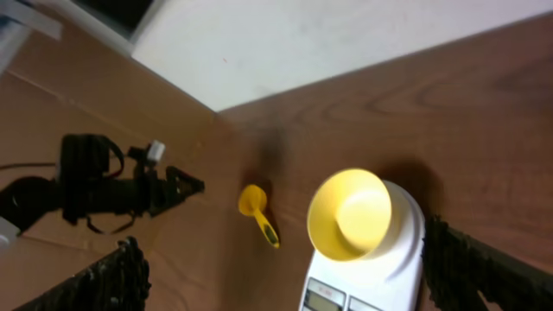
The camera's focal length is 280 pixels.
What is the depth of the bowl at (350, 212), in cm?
35.3
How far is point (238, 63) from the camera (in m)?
0.739
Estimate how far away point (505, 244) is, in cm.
29.0
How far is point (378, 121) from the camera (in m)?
0.489
